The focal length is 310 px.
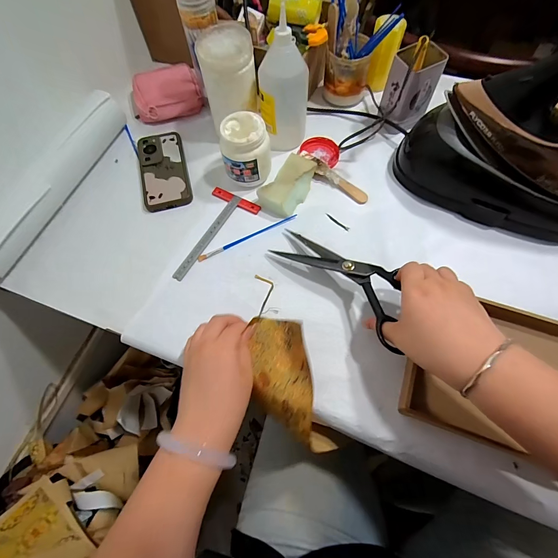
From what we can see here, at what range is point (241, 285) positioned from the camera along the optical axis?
456 millimetres

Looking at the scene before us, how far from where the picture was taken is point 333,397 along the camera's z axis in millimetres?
384

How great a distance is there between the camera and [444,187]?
0.496 metres

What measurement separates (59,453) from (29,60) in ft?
2.422

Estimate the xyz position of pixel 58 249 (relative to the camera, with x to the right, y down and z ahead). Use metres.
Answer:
(-0.348, -0.046, 0.490)

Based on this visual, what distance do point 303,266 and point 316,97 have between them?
38.6cm

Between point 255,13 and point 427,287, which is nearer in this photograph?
point 427,287

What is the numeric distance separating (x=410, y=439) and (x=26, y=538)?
705 mm

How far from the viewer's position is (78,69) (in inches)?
20.61

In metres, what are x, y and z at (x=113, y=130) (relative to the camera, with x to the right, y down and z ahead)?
(-0.305, -0.275, 0.573)

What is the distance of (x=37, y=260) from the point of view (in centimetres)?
48.2

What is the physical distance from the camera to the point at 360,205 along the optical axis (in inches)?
19.80

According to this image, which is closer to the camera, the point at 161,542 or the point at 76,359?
the point at 161,542

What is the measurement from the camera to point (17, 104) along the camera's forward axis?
43.6 cm

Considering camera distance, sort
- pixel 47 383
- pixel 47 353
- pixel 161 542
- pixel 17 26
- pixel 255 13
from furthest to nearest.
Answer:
pixel 47 353 > pixel 47 383 > pixel 255 13 > pixel 17 26 > pixel 161 542

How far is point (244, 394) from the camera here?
0.341m

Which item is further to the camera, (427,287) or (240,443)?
(240,443)

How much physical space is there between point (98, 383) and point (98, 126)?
23.11 inches

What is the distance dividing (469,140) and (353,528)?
0.585 m

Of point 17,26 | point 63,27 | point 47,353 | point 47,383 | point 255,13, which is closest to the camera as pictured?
point 17,26

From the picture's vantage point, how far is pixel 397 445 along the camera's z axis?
1.202ft

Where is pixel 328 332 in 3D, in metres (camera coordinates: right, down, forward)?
(0.067, 0.072, 0.422)

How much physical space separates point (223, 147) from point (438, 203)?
353 mm
